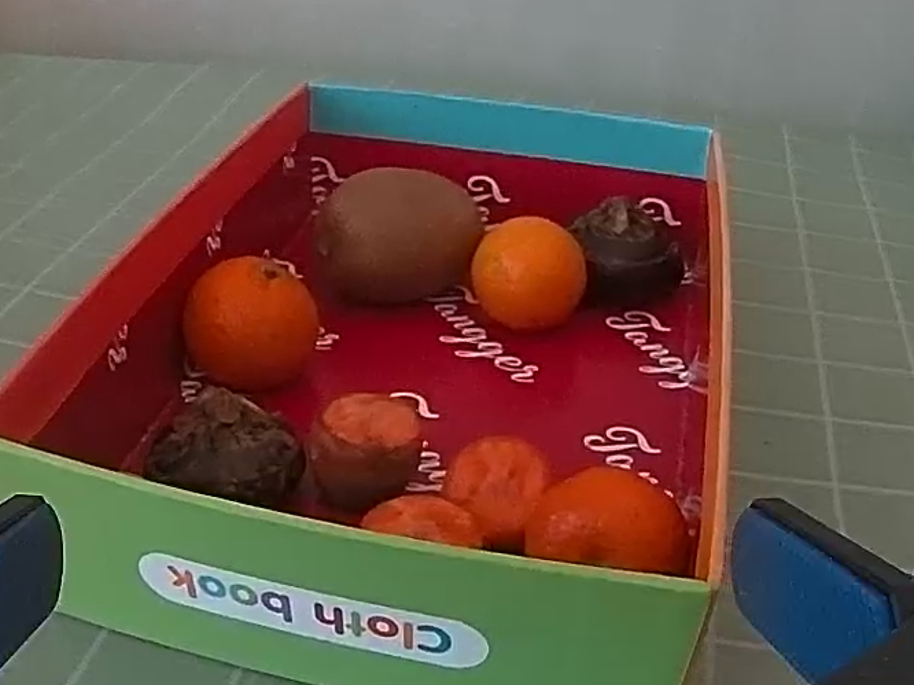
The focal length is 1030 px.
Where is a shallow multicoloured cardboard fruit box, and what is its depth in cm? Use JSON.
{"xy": [472, 633], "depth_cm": 19.6}
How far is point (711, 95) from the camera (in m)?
0.563
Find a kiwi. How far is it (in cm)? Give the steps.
Pixel: (397, 231)
Edges: (314, 236), (481, 236)
Size in pixels = 481 − 314 = 167 px
Real size ≈ 5.8 cm
Distance from the camera = focal length × real size / size in pixels = 1030 × 5.8 / 167 = 35.8 cm
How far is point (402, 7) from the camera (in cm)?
59.3
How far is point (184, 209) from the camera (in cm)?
31.7
